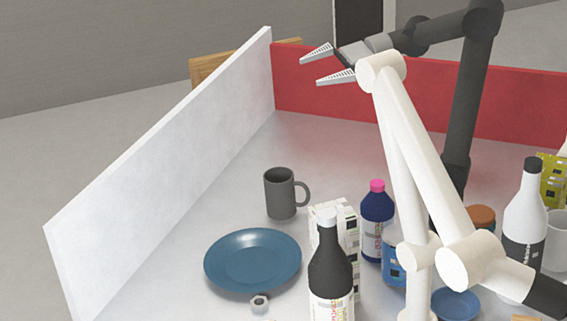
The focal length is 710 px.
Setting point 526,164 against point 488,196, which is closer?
point 526,164

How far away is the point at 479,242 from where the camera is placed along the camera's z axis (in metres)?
0.82

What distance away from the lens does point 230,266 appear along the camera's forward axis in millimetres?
1485

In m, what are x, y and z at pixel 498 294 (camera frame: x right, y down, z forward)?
(0.412, 0.257, 1.354)

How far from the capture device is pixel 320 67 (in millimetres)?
1923

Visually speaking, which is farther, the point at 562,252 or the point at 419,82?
the point at 419,82

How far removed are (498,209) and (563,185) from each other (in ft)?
0.68

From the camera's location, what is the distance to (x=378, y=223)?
140.9 cm

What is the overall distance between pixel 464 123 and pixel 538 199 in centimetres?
22.4

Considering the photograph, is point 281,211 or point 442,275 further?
point 281,211

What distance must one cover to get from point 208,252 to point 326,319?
15.29 inches

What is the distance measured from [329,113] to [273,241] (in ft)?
1.88

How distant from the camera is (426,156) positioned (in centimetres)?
93.7

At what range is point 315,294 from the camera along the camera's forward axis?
1.18 metres

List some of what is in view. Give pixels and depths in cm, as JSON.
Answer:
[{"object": "bottle", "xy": [375, 220], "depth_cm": 140.5}, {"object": "mug", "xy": [282, 193], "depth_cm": 157.2}, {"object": "bowl", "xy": [454, 304], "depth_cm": 134.4}]

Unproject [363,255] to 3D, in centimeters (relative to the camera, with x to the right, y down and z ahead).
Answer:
(16.7, 19.9, 147.8)

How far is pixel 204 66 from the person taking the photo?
8.160 feet

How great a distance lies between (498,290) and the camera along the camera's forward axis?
0.81 meters
